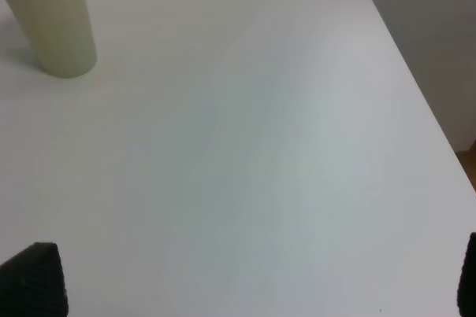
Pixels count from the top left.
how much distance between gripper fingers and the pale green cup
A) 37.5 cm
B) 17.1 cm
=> A
